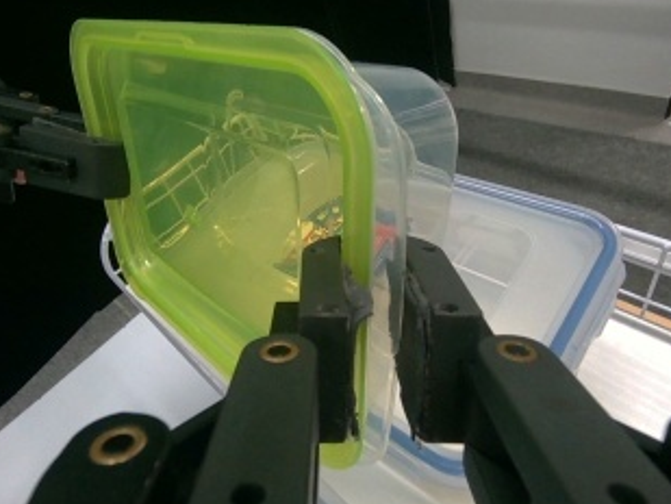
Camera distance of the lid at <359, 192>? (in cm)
8.6 cm

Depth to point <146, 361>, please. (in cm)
55.3 cm

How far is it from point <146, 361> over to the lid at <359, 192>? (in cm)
53.8 cm

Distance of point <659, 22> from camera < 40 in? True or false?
False

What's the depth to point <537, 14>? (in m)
1.576 m

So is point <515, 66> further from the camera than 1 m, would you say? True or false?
True

